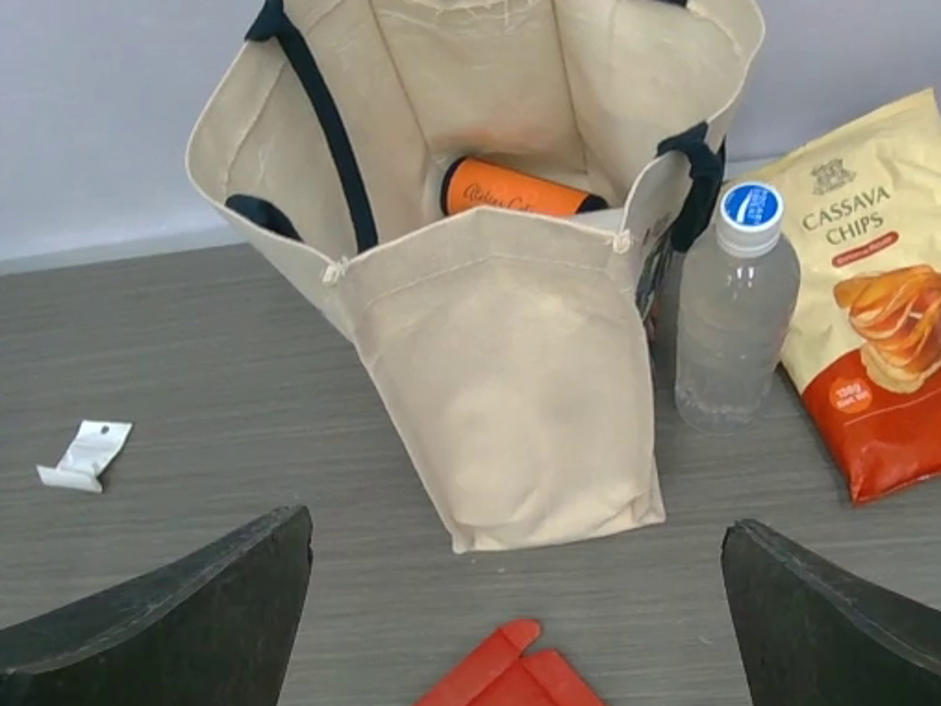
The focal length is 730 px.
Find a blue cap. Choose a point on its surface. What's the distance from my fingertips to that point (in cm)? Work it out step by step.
Where the fingertips would meet: at (513, 531), depth ≈ 14.9 cm
Blue cap: at (751, 210), depth ≈ 33.3 cm
Ahead = object depth - fingertip depth = 33.3 - 14.9 = 18.4 cm
Right of the fingertips ≈ 10.6 cm
Down from the fingertips ≈ -12.6 cm
Distance = √(ahead² + right² + down²) = √(18.4² + 10.6² + (-12.6)²) = 24.7 cm
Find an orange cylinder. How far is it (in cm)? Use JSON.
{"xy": [521, 189], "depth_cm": 58.0}
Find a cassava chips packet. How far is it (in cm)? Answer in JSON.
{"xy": [914, 297], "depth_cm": 50.0}
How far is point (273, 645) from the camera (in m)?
0.130
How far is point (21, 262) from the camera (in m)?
0.728
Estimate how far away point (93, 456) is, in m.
0.603
